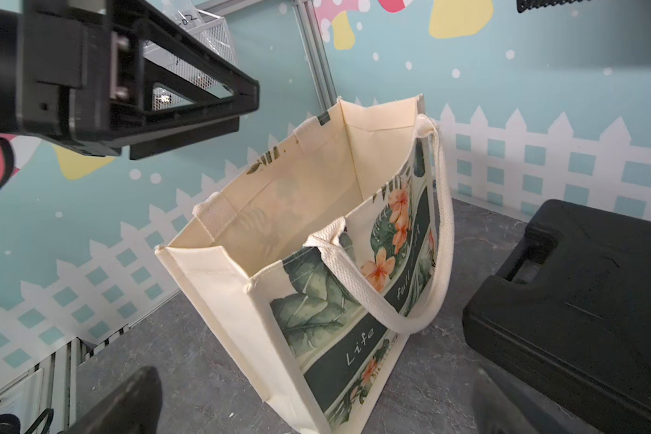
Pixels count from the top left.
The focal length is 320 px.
How far to go forward till I'm level with the canvas bag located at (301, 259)?
12.5cm.
is the canvas bag left of the jaws
Yep.
